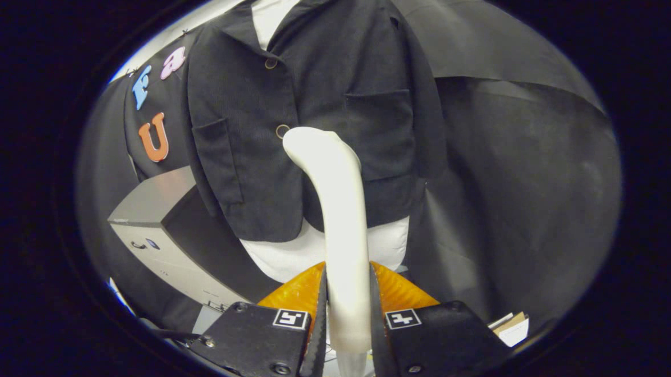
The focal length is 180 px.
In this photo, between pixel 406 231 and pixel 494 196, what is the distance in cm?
31.2

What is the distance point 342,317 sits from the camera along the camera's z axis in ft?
0.295

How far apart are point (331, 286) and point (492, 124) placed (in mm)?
499

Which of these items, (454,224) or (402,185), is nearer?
(402,185)

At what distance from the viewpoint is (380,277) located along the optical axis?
11.0 cm

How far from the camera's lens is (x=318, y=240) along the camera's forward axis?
315mm

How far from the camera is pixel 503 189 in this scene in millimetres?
323

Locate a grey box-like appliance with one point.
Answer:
(152, 233)

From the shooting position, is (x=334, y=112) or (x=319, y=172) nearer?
(x=319, y=172)

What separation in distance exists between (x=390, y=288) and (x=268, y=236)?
253mm

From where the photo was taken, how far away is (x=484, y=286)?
17.78 inches

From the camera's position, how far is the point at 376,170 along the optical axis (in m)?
0.264

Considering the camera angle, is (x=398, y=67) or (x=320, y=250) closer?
(x=398, y=67)

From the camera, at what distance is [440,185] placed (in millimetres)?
661

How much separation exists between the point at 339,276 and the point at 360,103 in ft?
0.760

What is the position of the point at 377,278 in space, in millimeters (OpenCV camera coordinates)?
(27, 70, 109)

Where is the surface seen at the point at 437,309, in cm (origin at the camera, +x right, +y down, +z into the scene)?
(4.6, 6.6, 5.7)

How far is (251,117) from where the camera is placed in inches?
8.81
